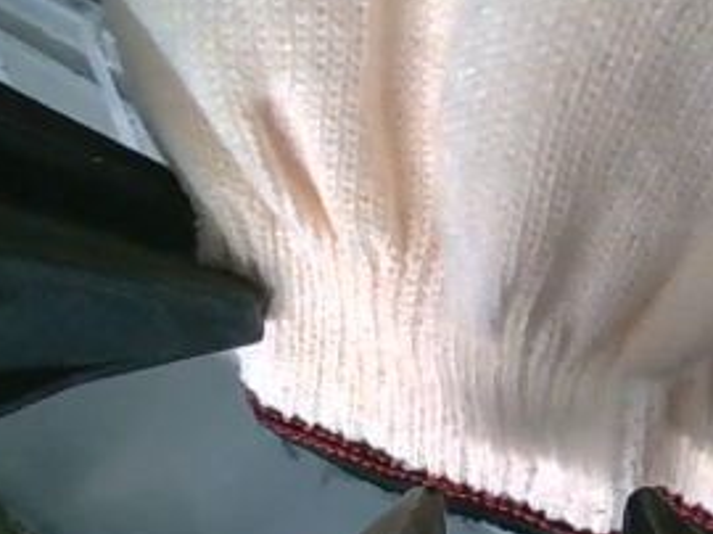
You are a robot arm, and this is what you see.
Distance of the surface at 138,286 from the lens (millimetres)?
146 millimetres.
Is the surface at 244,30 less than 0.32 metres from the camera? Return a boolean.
True
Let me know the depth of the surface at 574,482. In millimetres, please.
141 millimetres.
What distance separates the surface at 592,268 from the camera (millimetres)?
118 millimetres.
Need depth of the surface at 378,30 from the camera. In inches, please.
4.8 inches.
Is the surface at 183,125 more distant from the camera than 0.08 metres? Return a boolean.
True
